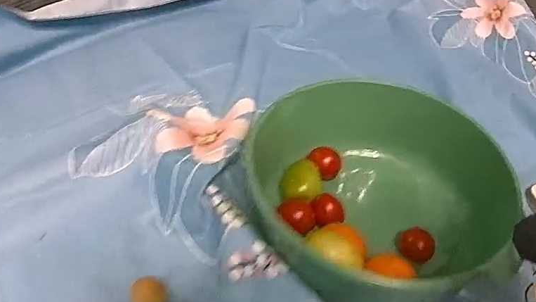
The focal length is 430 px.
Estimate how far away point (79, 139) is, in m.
0.403
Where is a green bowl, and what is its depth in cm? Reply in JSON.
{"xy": [420, 165], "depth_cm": 36.2}
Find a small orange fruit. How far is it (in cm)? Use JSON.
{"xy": [388, 263], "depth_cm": 26.8}
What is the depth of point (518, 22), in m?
0.525
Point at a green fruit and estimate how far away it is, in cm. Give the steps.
Location: (330, 244)
Edges: (310, 232), (363, 265)
Size in the image = sqrt((363 - 310)^2 + (265 - 232)^2) = 62 px
Physical size: about 3.9 cm
Distance = focal length * physical size / size in the image = 430 * 3.9 / 62 = 27.0 cm
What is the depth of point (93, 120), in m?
0.426
